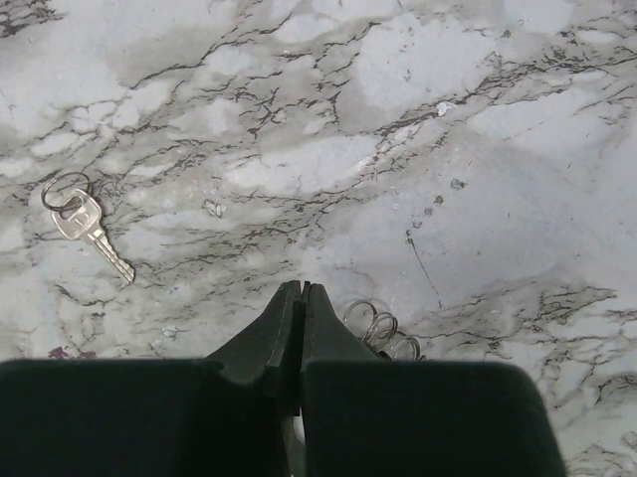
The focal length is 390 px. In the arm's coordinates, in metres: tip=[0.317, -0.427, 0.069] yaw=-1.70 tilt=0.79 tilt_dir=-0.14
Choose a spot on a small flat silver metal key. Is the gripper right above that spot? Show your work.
Small flat silver metal key: pixel (97, 238)
Going straight down, the gripper lands at: (307, 271)
Offset right in the image ≈ -0.107 m
Offset up in the image ≈ 0.017 m
Image right, in the arm's axes = (cos(yaw), sin(yaw)) = (cos(-1.70), sin(-1.70)) = (-0.129, -0.992)
Image up, in the arm's axes = (-sin(yaw), cos(yaw)) = (0.992, -0.129)
Move = offset right · image right + offset up · image up = -0.107 · (-0.129, -0.992) + 0.017 · (0.992, -0.129) = (0.031, 0.104) m
Target = tip + move = (0.317, -0.427) + (0.031, 0.104) = (0.348, -0.323) m
Length of the move = √(0.031² + 0.104²) = 0.109 m
Lined up (within 0.02 m)? 0.109 ≥ 0.02, so no
